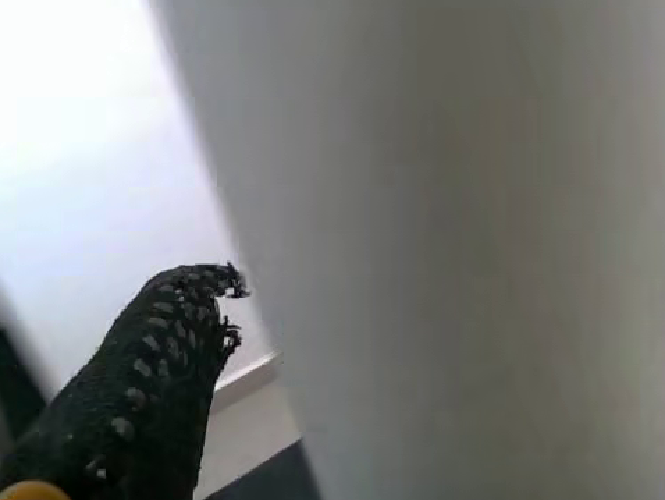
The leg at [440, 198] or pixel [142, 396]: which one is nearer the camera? leg at [440, 198]
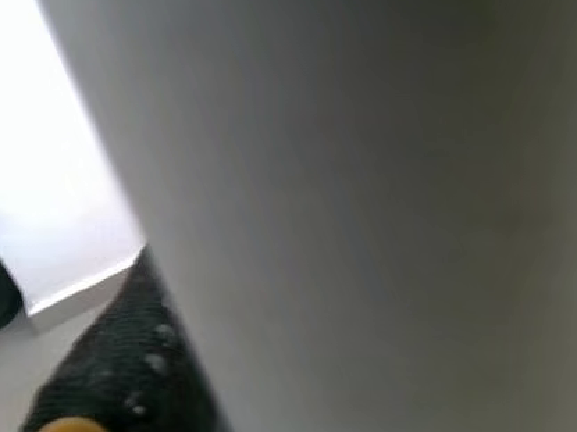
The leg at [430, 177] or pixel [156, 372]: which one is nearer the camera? leg at [430, 177]
